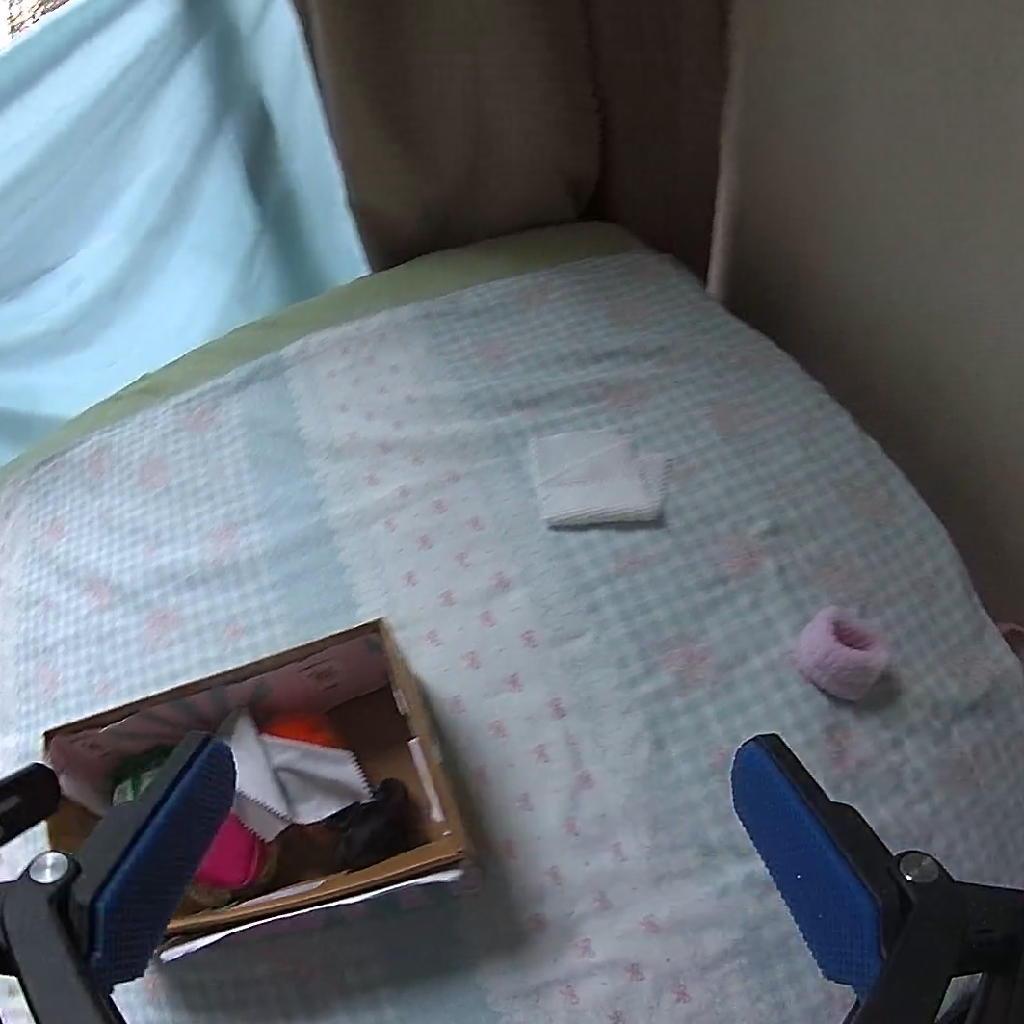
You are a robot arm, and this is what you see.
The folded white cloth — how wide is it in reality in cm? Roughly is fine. 12 centimetres.
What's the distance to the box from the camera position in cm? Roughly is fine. 34 centimetres.
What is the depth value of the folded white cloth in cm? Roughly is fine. 53 centimetres.
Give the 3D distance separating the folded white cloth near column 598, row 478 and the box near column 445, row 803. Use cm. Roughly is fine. 32 centimetres.
